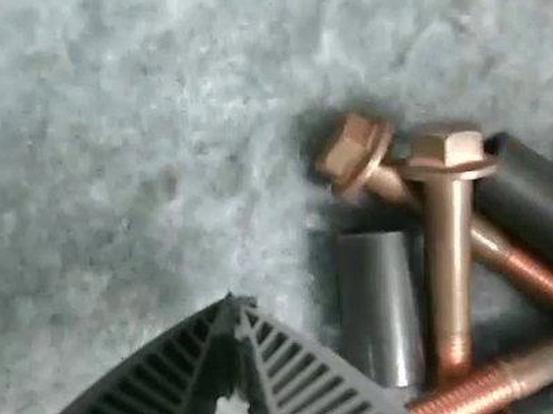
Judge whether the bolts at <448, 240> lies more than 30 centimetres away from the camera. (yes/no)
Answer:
No.
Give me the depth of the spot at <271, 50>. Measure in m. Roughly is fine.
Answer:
About 0.14 metres.
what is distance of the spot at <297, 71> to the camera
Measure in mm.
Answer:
About 142 millimetres.
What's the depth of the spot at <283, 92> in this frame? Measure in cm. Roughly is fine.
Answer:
About 14 centimetres.
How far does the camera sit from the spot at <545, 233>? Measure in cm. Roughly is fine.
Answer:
About 14 centimetres.
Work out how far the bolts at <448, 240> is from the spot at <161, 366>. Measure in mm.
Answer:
About 66 millimetres.
